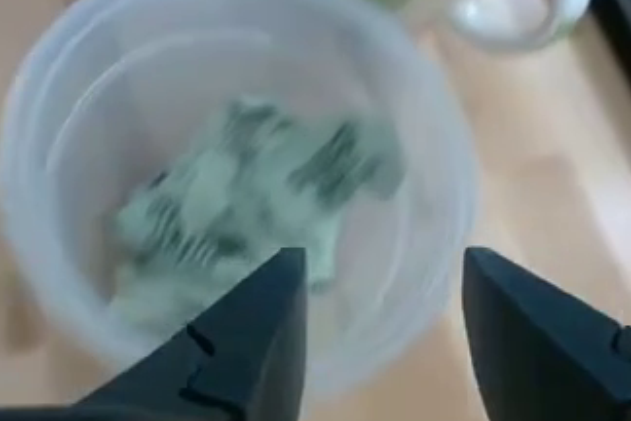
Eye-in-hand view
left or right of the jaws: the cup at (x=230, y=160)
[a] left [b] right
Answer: [a] left
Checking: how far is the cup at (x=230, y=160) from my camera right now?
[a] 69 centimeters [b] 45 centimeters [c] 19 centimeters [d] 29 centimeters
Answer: [c] 19 centimeters
